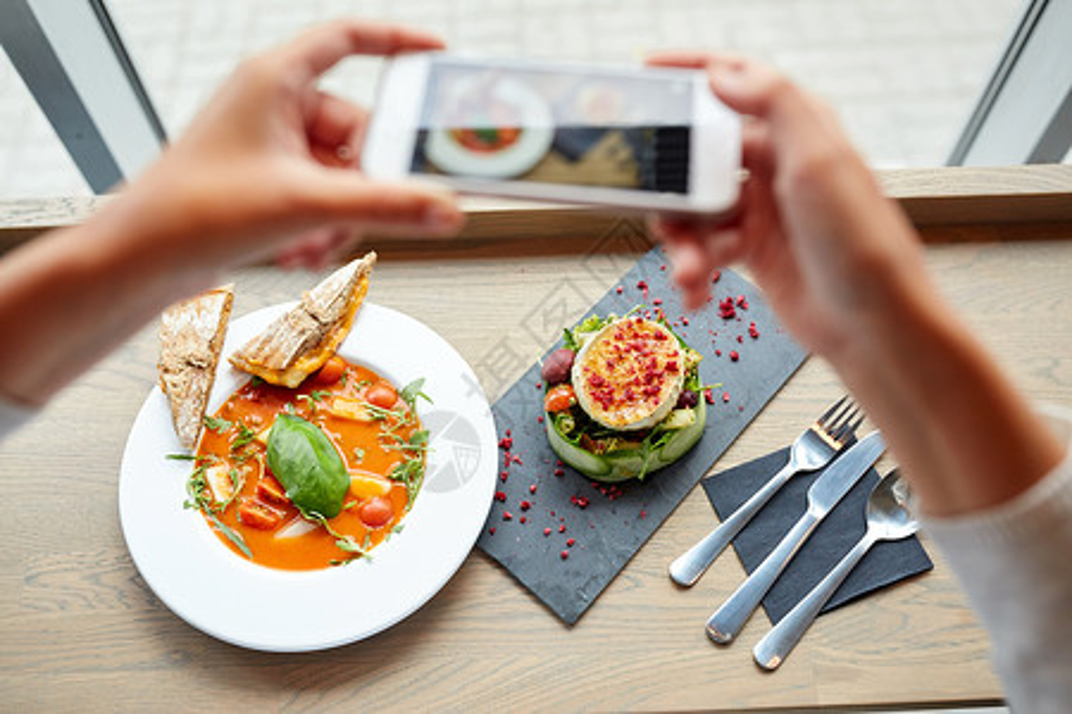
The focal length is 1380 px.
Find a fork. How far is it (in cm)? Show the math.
Location: (799, 462)
Opposite edges: (675, 581), (856, 405)
Size in pixels = sqrt((856 - 675)^2 + (581 - 405)^2) = 252 px
Actual size: about 19.1 cm
Distance = focal length * actual size / size in pixels = 1380 * 19.1 / 252 = 104.6 cm
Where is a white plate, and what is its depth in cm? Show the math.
Location: (325, 591)
Opposite edges: (153, 586), (491, 424)
Size in pixels = sqrt((491 - 153)^2 + (586 - 424)^2) = 375 px
Actual size: about 27.0 cm
Distance = focal length * actual size / size in pixels = 1380 * 27.0 / 375 = 99.4 cm
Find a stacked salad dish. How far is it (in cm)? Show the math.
Location: (622, 398)
Opposite edges: (596, 479), (649, 320)
Size in pixels = sqrt((649 - 596)^2 + (479 - 320)^2) = 168 px
Actual size: about 12.5 cm
Distance = focal length * actual size / size in pixels = 1380 * 12.5 / 168 = 102.7 cm
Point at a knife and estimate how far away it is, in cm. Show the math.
Location: (794, 536)
Opposite edges: (713, 639), (877, 431)
Size in pixels = sqrt((877 - 713)^2 + (639 - 431)^2) = 265 px
Actual size: about 19.5 cm
Distance = focal length * actual size / size in pixels = 1380 * 19.5 / 265 = 101.5 cm
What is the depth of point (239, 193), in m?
0.74
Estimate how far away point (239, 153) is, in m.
0.76
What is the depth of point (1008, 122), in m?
1.32
